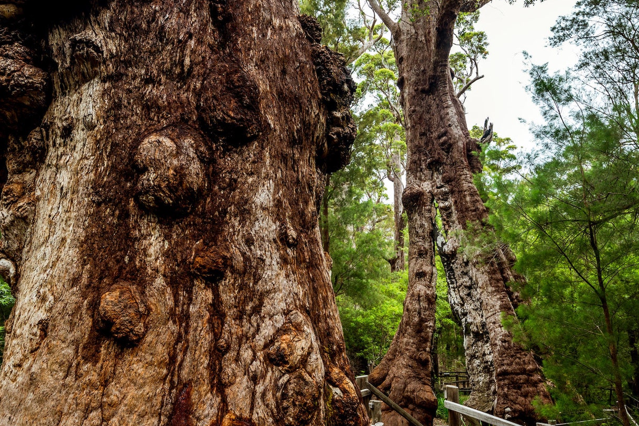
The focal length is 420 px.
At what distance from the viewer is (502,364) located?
6.76m

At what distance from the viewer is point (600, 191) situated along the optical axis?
15.1 ft

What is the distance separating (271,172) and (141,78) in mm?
861

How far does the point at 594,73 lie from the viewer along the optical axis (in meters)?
6.54

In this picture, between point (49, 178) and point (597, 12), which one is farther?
point (597, 12)

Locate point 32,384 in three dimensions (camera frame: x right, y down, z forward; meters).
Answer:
(-1.17, 0.70, 1.73)

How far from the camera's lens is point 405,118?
9.67 meters

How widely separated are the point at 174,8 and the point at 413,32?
855cm

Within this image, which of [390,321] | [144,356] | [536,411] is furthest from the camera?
[390,321]

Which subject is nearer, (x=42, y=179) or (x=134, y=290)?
(x=134, y=290)

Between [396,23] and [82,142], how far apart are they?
9452mm

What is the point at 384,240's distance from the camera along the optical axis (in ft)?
43.1

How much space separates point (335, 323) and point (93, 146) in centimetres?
155

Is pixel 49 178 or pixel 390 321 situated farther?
pixel 390 321

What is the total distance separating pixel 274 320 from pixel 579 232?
13.8 feet

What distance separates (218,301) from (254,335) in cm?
22

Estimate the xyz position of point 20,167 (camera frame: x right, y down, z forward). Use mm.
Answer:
(-1754, -268, 2433)

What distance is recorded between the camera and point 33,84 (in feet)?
7.67

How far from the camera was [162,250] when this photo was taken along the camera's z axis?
6.31ft

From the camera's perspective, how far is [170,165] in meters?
1.95

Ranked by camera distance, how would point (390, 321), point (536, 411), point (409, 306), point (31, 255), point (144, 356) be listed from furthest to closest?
1. point (390, 321)
2. point (409, 306)
3. point (536, 411)
4. point (31, 255)
5. point (144, 356)

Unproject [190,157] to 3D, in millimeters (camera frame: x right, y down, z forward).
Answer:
(-621, -266, 2013)

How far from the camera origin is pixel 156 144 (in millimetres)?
1984
